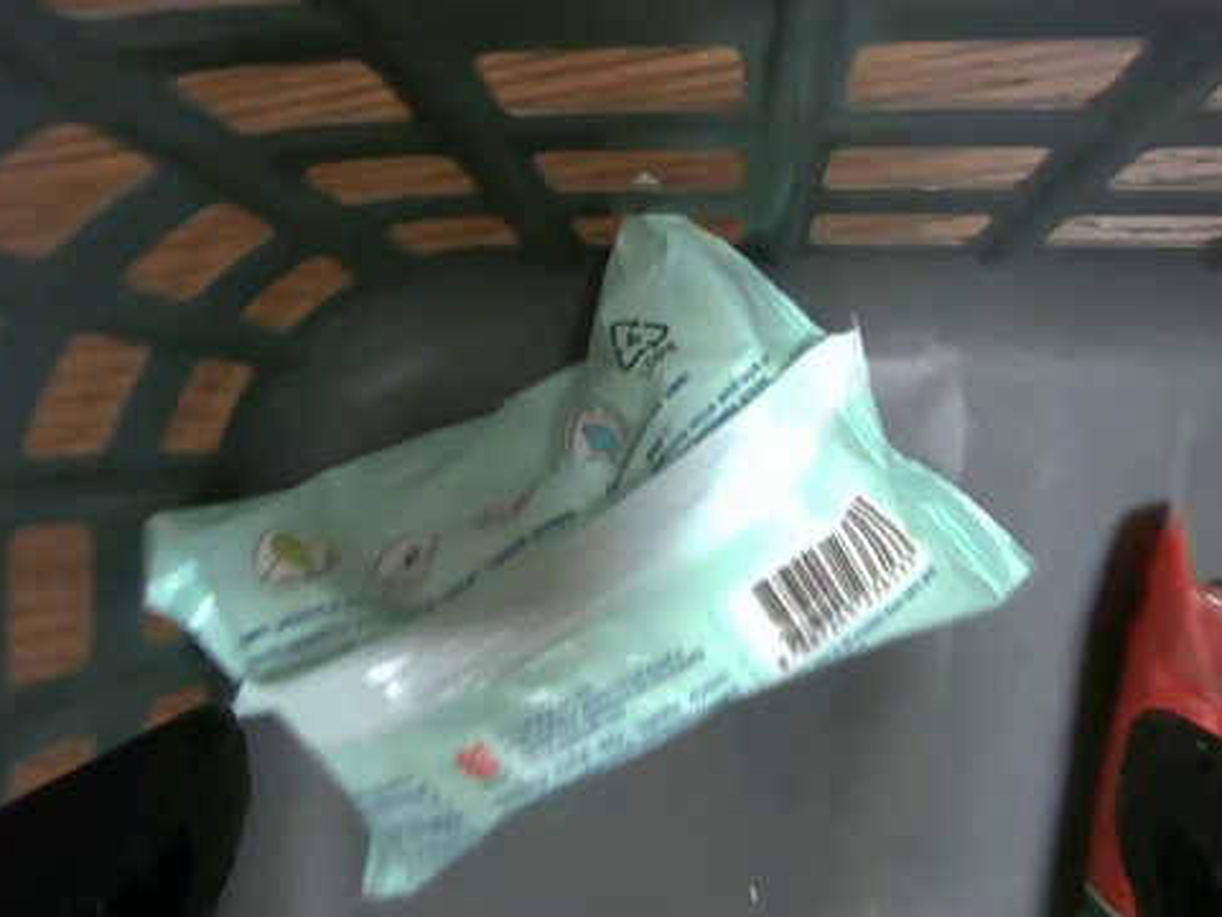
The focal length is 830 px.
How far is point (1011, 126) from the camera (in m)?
0.088
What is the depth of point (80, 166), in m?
0.087
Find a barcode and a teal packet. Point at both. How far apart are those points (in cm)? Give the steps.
Barcode: pixel (838, 576), depth ≈ 11.8 cm
Teal packet: pixel (291, 571), depth ≈ 12.8 cm
Gap across the image ≈ 8.3 cm
Depth gap = 12.8 − 11.8 = 1.0 cm
Total distance = √(gap across the image² + depth gap²) = √(8.3² + 1.0²) = 8.4 cm
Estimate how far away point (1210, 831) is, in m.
0.066
